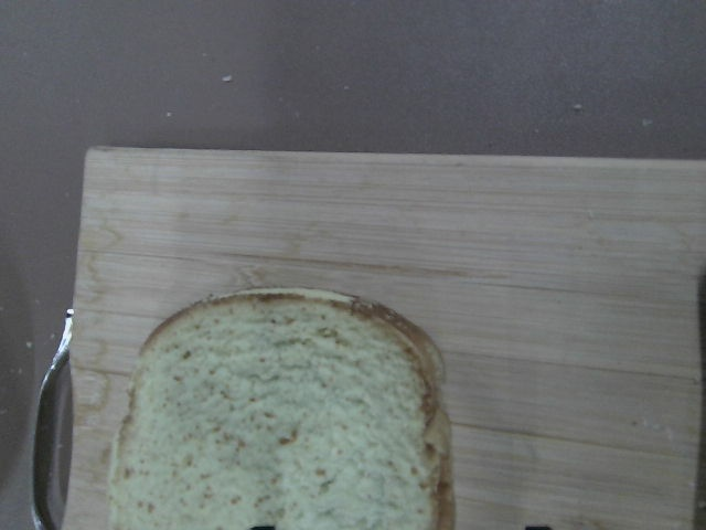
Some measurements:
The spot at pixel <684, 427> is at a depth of 15.2 centimetres.
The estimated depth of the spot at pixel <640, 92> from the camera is 17.1 centimetres.
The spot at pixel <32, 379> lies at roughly 22.3 centimetres from the camera.
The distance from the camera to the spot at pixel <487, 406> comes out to 16.4 centimetres.
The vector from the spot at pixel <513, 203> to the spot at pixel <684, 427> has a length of 8.4 centimetres.
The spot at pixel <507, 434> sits 16.3 centimetres from the camera.
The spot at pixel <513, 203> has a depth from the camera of 16.4 centimetres.
